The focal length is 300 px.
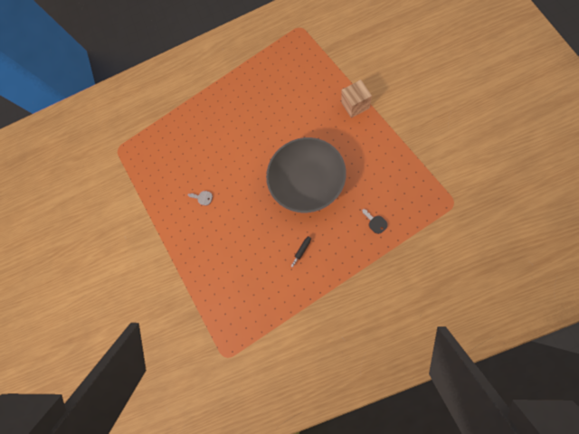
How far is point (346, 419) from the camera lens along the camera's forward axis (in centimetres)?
87.4

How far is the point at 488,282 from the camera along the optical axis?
388 millimetres

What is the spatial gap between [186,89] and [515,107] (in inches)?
20.41

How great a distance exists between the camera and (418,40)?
483 mm

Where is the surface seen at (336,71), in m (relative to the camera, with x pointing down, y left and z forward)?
(-0.237, -0.077, 0.492)

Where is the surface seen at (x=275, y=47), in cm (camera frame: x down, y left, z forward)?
(-29.3, 2.4, 52.1)

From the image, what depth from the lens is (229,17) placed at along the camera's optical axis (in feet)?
4.543

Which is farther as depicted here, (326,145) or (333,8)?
(333,8)

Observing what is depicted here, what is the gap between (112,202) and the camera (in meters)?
0.499

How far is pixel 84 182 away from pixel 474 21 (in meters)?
0.691

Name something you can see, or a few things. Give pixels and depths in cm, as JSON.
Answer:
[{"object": "cube", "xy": [355, 99], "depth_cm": 44.0}, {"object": "bowl", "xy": [306, 174], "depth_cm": 45.5}, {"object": "key", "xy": [376, 222], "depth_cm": 42.3}, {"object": "plug", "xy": [301, 250], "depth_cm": 42.4}]

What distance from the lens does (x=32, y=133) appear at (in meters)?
0.559

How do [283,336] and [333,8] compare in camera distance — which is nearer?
[283,336]

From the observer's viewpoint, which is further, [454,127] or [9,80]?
[9,80]

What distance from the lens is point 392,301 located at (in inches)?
15.75

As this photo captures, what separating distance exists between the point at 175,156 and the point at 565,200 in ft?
1.866

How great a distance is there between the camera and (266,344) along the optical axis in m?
0.411

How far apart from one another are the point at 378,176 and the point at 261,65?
0.280 metres
